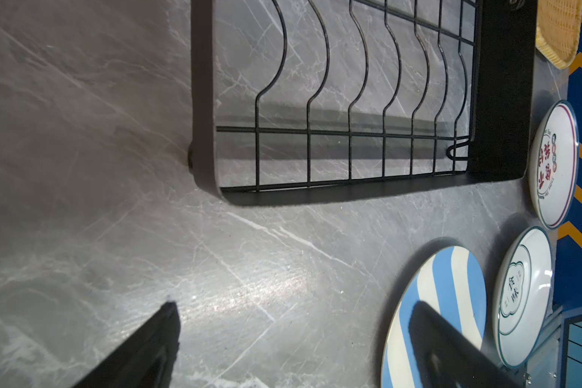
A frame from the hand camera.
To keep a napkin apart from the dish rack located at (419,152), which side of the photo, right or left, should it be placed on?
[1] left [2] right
1
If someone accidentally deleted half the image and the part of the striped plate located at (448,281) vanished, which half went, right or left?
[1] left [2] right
2
